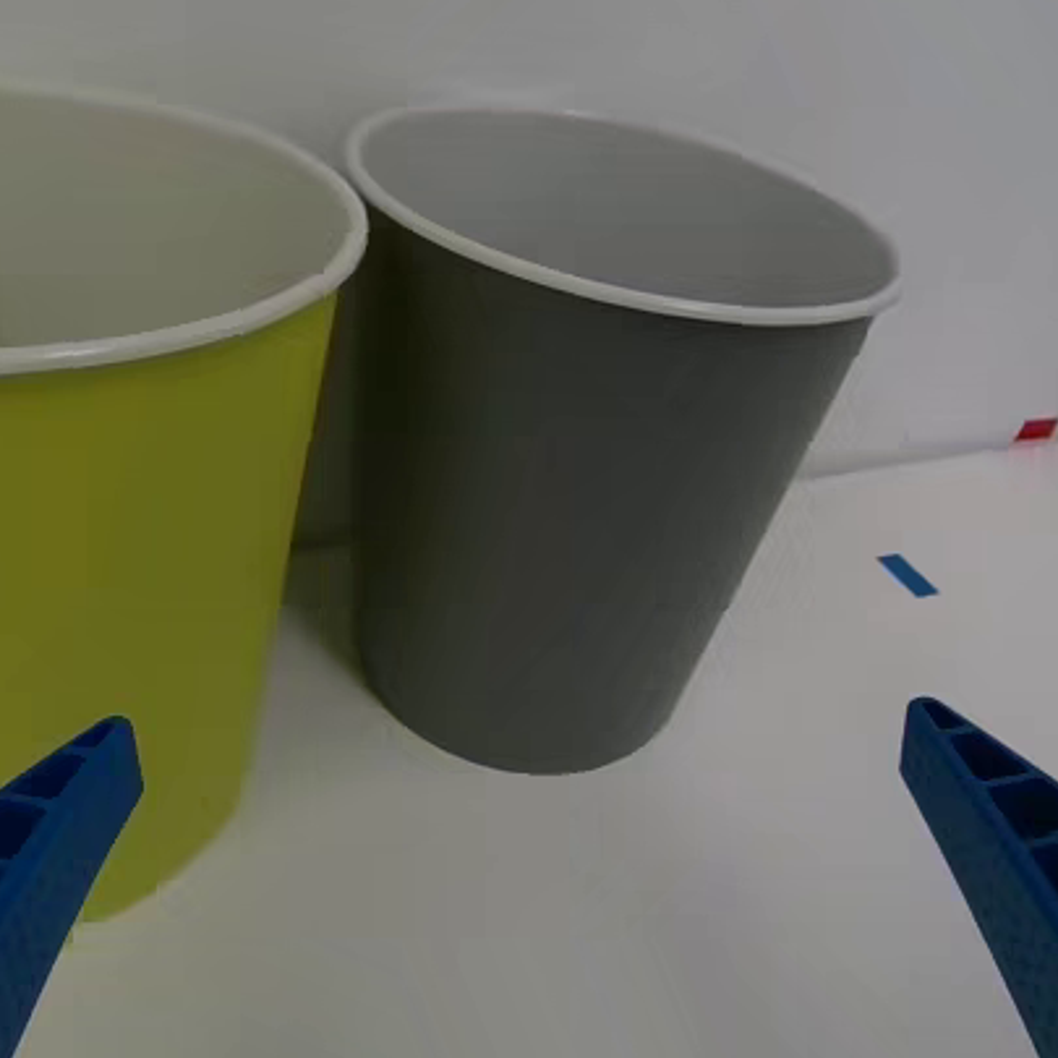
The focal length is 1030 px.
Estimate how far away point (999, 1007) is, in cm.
37.6
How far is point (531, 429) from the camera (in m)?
0.33
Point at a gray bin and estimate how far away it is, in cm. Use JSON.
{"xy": [596, 495], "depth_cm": 34.1}
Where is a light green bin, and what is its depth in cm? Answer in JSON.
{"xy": [87, 468], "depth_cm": 22.9}
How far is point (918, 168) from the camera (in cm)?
58.3
